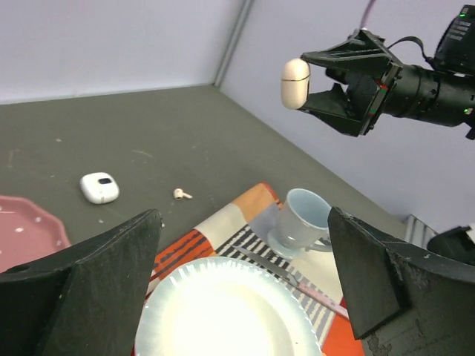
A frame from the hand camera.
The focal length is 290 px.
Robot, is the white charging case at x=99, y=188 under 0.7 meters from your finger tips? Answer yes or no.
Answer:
Yes.
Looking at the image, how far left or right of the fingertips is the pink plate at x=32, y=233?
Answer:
0.248 meters to the left.
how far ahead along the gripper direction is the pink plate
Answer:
Approximately 0.084 meters.
